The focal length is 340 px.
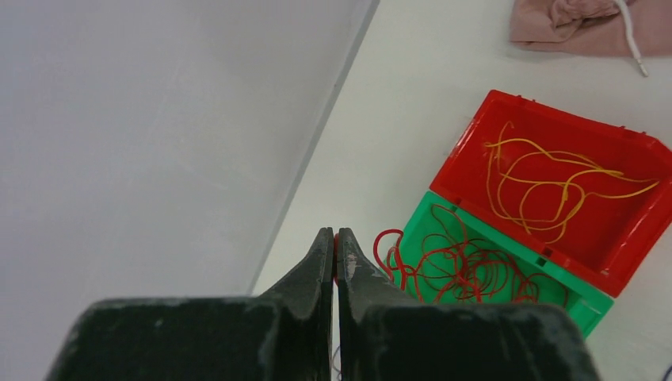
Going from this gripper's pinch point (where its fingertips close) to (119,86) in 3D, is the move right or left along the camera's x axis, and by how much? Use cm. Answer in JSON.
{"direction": "left", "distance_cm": 24.4}

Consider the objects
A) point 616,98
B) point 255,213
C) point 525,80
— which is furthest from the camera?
point 255,213

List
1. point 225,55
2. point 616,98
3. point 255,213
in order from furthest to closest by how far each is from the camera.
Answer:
1. point 255,213
2. point 225,55
3. point 616,98

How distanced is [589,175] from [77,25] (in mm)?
527

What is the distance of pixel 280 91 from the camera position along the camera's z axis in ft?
1.725

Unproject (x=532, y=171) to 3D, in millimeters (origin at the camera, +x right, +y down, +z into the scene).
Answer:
(207, -22, 370)

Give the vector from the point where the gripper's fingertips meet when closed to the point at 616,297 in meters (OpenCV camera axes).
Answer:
(0.234, 0.070, 0.136)

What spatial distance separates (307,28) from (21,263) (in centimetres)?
46.6

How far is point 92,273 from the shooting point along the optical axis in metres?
0.418

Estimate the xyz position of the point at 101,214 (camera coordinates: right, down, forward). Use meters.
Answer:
(-0.286, 0.027, 0.404)

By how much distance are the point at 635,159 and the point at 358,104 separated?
1.181 feet

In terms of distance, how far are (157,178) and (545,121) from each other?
0.447 m

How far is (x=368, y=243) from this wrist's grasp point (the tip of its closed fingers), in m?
0.335

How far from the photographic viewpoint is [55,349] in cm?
41.6

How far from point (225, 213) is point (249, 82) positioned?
0.652 feet

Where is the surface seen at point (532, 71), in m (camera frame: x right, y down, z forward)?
(0.225, -0.141, 0.401)

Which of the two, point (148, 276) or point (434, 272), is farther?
point (148, 276)

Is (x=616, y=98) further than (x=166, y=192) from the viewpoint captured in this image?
No

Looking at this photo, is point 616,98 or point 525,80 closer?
point 616,98

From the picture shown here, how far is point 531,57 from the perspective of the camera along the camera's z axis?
40.5 cm

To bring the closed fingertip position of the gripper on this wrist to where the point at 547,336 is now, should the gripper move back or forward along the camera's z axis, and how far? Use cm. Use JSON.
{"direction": "back", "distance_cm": 11.8}

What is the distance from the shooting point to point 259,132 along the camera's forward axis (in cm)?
52.4

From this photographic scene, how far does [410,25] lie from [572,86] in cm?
25.3

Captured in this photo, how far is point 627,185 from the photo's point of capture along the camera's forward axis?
316 mm

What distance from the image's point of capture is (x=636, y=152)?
0.912 ft

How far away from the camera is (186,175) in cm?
46.3

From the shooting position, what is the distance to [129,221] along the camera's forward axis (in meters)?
0.430
